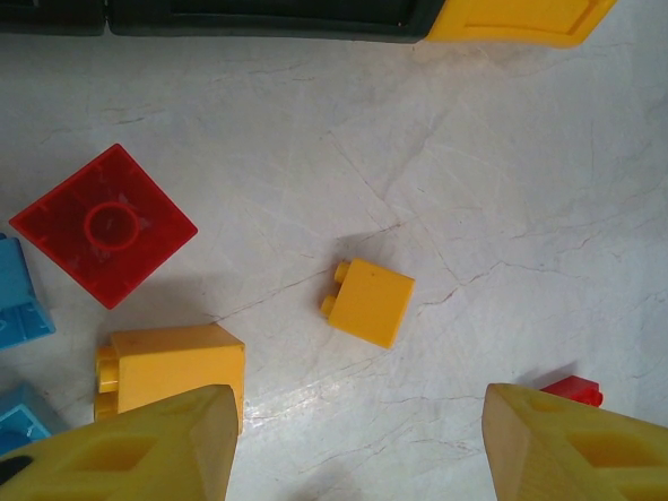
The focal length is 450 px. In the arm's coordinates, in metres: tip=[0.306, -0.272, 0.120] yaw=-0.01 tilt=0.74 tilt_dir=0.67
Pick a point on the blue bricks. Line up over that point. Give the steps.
Blue bricks: pixel (20, 296)
Going straight down, the gripper lands at: (238, 343)
Offset right in the picture ≈ -0.058 m
Offset up in the picture ≈ 0.021 m
Picture right, in the arm's axes = (cos(yaw), sin(yaw)) = (cos(-0.01), sin(-0.01)) = (1.000, -0.010)
Picture up, in the arm's axes = (-sin(yaw), cos(yaw)) = (0.010, 1.000)
Move = offset right · picture right + offset up · picture up = -0.058 · (1.000, -0.010) + 0.021 · (0.010, 1.000) = (-0.058, 0.022) m
Goal = tip + move = (0.306, -0.272) + (-0.058, 0.022) = (0.248, -0.250) m
Distance to move = √((-0.058)² + 0.022²) = 0.062 m
Lined up before moving (within 0.02 m)? 0.062 ≥ 0.02, so no
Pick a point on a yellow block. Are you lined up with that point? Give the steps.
Yellow block: pixel (170, 366)
Going straight down, the gripper lands at: (238, 343)
Offset right in the picture ≈ -0.021 m
Offset up in the picture ≈ -0.004 m
Picture right, in the arm's axes = (cos(yaw), sin(yaw)) = (cos(-0.01), sin(-0.01)) = (1.000, -0.010)
Picture up, in the arm's axes = (-sin(yaw), cos(yaw)) = (0.010, 1.000)
Move = offset right · picture right + offset up · picture up = -0.021 · (1.000, -0.010) + (-0.004) · (0.010, 1.000) = (-0.021, -0.004) m
Goal = tip + move = (0.306, -0.272) + (-0.021, -0.004) = (0.285, -0.276) m
Distance to move = √((-0.021)² + (-0.004)²) = 0.021 m
Lined up (within 0.02 m)? 0.021 ≥ 0.02, so no
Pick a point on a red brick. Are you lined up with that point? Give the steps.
Red brick: pixel (102, 224)
Going straight down, the gripper lands at: (238, 343)
Offset right in the picture ≈ -0.040 m
Offset up in the picture ≈ 0.040 m
Picture right, in the arm's axes = (cos(yaw), sin(yaw)) = (cos(-0.01), sin(-0.01)) = (1.000, -0.010)
Picture up, in the arm's axes = (-sin(yaw), cos(yaw)) = (0.010, 1.000)
Move = offset right · picture right + offset up · picture up = -0.040 · (1.000, -0.010) + 0.040 · (0.010, 1.000) = (-0.040, 0.040) m
Goal = tip + move = (0.306, -0.272) + (-0.040, 0.040) = (0.266, -0.232) m
Distance to move = √((-0.040)² + 0.040²) = 0.057 m
Lined up (within 0.02 m)? 0.057 ≥ 0.02, so no
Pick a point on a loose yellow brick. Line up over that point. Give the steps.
Loose yellow brick: pixel (370, 301)
Going straight down, the gripper lands at: (238, 343)
Offset right in the picture ≈ 0.061 m
Offset up in the picture ≈ 0.008 m
Picture right, in the arm's axes = (cos(yaw), sin(yaw)) = (cos(-0.01), sin(-0.01)) = (1.000, -0.010)
Picture up, in the arm's axes = (-sin(yaw), cos(yaw)) = (0.010, 1.000)
Move = offset right · picture right + offset up · picture up = 0.061 · (1.000, -0.010) + 0.008 · (0.010, 1.000) = (0.061, 0.007) m
Goal = tip + move = (0.306, -0.272) + (0.061, 0.007) = (0.367, -0.265) m
Distance to move = √(0.061² + 0.007²) = 0.061 m
Lined up before moving (within 0.02 m)? 0.061 ≥ 0.02, so no
